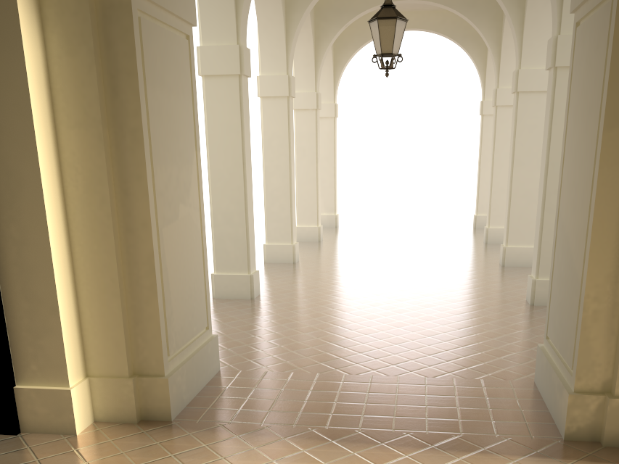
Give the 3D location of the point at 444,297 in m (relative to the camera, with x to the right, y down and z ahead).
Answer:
(2.32, 1.11, 10.84)

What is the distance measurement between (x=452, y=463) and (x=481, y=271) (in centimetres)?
897

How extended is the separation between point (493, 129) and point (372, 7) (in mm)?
4408

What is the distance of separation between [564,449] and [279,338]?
4.31m

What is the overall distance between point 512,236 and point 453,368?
7.44m

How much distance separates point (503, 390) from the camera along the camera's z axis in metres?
6.35

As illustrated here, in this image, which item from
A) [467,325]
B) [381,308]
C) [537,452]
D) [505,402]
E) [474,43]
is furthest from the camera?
[474,43]

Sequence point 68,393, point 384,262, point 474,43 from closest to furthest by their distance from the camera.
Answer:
point 68,393 → point 384,262 → point 474,43

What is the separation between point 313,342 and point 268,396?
6.57ft

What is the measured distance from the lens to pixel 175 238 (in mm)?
6119

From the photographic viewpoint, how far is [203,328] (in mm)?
6812

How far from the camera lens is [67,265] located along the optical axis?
219 inches

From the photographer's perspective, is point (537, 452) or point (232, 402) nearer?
point (537, 452)

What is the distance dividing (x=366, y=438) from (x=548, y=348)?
2252 millimetres

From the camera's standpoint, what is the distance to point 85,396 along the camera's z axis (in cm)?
564

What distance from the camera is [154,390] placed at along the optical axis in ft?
18.7

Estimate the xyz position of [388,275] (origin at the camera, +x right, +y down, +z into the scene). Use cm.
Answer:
(161, 89, 1296)

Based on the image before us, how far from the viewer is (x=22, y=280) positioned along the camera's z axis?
5394 millimetres

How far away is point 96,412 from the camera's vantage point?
574cm

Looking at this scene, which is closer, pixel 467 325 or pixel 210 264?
pixel 467 325

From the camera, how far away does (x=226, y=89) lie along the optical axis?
10629 millimetres

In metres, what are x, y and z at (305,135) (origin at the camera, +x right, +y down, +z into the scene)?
(-0.09, -2.57, 18.21)
